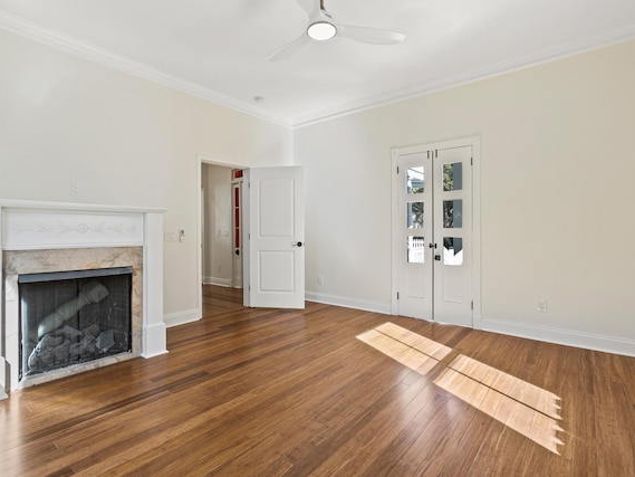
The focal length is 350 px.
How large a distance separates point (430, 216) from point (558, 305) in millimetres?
1692

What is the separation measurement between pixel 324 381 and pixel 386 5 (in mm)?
3184

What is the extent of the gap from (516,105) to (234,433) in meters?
4.20

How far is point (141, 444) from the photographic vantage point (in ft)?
6.38

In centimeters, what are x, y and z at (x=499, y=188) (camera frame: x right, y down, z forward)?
(210, -58, 399)

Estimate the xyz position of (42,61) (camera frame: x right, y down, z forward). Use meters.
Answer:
(-2.63, -1.69, 3.32)

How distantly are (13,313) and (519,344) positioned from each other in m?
4.53

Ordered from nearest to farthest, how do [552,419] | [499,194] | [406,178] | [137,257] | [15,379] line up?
[552,419]
[15,379]
[137,257]
[499,194]
[406,178]

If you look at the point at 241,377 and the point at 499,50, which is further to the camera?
the point at 499,50

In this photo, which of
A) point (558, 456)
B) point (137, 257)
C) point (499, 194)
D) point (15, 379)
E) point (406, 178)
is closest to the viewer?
point (558, 456)

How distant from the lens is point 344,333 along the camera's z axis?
400 centimetres

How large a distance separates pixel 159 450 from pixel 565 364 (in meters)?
3.29

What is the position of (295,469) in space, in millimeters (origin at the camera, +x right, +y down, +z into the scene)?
(-112, 1162, 1740)

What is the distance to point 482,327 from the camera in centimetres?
410

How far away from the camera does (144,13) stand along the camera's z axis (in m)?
3.06

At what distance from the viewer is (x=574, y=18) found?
3.10 meters

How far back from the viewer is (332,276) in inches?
217

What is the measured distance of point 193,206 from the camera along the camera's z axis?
459 centimetres

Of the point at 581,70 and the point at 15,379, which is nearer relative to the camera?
the point at 15,379

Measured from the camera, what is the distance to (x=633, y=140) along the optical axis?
326cm

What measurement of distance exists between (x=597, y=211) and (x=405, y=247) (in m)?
2.07

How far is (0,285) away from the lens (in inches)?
98.3

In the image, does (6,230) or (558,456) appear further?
(6,230)
